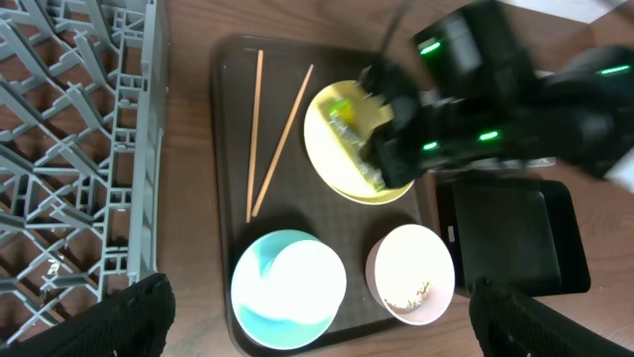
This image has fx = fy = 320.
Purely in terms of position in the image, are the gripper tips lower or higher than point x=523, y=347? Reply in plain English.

In the image, the gripper tips appear higher than point x=523, y=347.

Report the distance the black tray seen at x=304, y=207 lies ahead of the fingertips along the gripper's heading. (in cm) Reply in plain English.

The black tray seen at x=304, y=207 lies ahead of the gripper tips, along the gripper axis, by 29.0 cm.

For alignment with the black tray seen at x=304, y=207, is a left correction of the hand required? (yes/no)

Yes.

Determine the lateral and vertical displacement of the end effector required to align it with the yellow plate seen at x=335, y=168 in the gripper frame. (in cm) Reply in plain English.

The alignment correction needed for the yellow plate seen at x=335, y=168 in the end effector's frame is 2.2 cm to the right and 11.2 cm down.

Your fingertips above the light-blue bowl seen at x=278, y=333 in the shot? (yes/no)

Yes.

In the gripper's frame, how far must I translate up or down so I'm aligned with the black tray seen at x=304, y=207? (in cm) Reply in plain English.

The up/down move of the end effector in its own frame that lines it up with the black tray seen at x=304, y=207 is 14.6 cm down.

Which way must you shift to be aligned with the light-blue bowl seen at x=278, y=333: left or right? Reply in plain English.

Relative to the gripper, the light-blue bowl seen at x=278, y=333 is on the left.

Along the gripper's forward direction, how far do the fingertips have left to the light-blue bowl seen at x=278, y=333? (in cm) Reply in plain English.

Looking down the gripper's axis, the fingertips are behind the light-blue bowl seen at x=278, y=333 by 16.5 cm.

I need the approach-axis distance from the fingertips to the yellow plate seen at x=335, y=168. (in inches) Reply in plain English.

Depth-wise, along the approach, the yellow plate seen at x=335, y=168 lies in front of the fingers by 13.4 in.

